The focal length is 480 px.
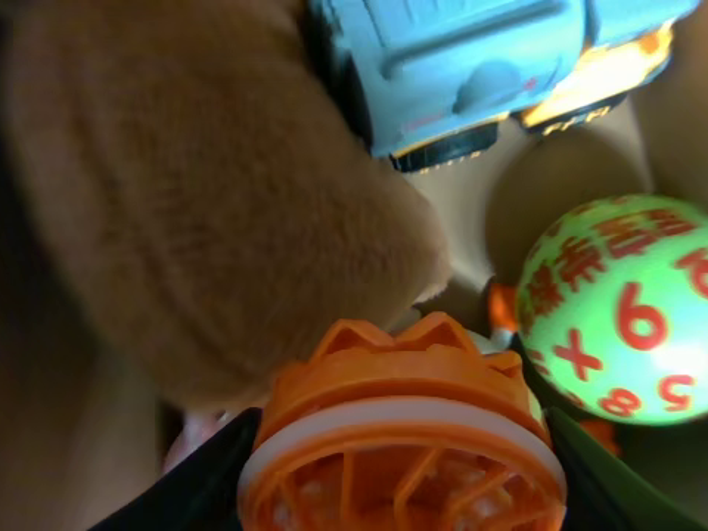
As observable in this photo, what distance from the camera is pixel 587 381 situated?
124mm

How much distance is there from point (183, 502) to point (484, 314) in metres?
0.124

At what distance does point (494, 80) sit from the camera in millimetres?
100

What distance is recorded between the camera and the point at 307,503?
2.86 inches

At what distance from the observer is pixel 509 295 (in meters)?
0.158

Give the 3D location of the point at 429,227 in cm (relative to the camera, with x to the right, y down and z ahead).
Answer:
(1.8, -0.9, 11.5)

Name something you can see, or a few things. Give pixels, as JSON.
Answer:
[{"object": "brown plush toy", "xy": [199, 192]}, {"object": "white ring", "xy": [398, 441]}]

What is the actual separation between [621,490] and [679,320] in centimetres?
6.6

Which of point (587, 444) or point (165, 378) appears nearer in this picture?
point (587, 444)

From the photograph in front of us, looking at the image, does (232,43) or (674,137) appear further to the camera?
(674,137)

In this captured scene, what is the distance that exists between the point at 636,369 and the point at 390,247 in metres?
0.070

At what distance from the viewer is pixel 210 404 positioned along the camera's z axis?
0.112 m

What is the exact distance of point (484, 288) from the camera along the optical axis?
0.166 m

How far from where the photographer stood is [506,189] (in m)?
0.163

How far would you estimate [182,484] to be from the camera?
67mm

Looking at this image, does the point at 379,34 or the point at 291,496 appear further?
the point at 379,34

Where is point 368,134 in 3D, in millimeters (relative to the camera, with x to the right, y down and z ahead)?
(3, -28, 105)
